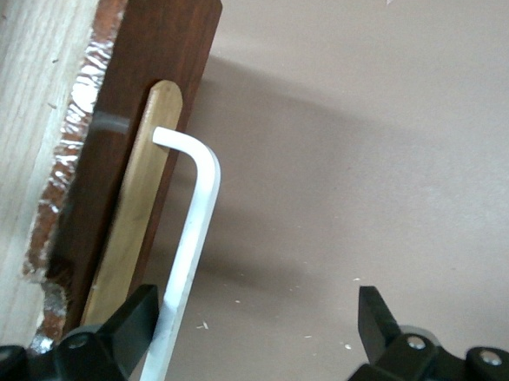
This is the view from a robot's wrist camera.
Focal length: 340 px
alignment offset from the tool axis to the white handle near (x=193, y=233) = left 2.6 centimetres, up 4.0 centimetres
